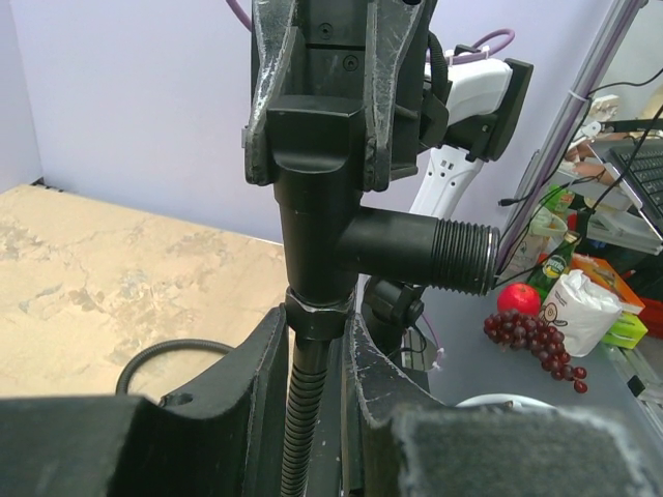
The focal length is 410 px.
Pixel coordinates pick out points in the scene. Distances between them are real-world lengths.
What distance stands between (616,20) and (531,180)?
28.0cm

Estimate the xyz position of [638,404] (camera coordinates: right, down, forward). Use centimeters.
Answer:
(51.2, 26.0, 67.9)

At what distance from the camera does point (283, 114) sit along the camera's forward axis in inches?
3.79

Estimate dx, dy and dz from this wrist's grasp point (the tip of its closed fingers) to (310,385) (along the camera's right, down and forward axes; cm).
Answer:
(-0.2, 2.4, -0.3)

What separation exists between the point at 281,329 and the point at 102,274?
673 millimetres

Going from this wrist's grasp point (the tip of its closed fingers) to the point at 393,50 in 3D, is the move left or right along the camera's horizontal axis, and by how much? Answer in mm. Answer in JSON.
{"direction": "right", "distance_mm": 25}

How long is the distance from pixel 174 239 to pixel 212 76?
1.069ft

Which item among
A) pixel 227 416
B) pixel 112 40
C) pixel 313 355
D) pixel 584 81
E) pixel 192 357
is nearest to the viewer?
pixel 227 416

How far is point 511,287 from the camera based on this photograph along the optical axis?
2.598 ft

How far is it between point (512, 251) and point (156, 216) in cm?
76.5

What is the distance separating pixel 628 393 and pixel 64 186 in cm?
122.6

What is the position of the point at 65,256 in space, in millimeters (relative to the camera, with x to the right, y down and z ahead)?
(-473, 8, 695)

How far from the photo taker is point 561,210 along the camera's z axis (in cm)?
101.9

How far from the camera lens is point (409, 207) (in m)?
0.868

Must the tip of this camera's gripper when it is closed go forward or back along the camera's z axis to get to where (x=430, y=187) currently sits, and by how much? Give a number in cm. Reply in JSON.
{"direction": "forward", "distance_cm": 39.0}

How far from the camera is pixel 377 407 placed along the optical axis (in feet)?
0.219

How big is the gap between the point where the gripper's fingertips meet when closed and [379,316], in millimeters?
475

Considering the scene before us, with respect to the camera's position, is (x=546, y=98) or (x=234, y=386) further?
(x=546, y=98)

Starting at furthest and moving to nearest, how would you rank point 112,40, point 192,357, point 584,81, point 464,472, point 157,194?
1. point 157,194
2. point 112,40
3. point 584,81
4. point 192,357
5. point 464,472

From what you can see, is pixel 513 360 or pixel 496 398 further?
pixel 513 360

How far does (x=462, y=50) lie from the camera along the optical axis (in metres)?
0.471

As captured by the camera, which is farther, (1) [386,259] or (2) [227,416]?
(1) [386,259]

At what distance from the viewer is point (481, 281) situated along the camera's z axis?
0.103 meters

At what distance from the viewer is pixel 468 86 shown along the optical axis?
391 millimetres

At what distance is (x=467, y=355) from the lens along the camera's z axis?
2.269ft

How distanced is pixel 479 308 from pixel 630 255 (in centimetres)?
93.1

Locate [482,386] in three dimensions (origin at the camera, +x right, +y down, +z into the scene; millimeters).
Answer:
(228, 214, 637)
